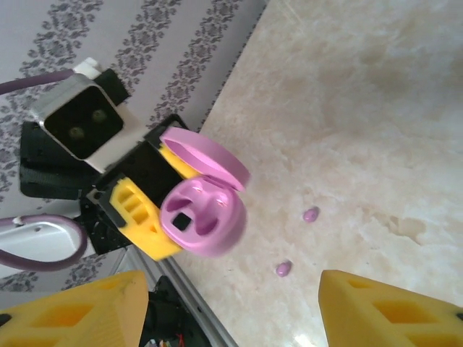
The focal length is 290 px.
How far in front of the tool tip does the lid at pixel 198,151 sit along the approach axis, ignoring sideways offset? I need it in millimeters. 57 mm.
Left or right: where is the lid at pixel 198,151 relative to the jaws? Left.
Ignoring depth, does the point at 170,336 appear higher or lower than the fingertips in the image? Lower.
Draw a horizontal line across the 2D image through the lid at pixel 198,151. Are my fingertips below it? Yes.
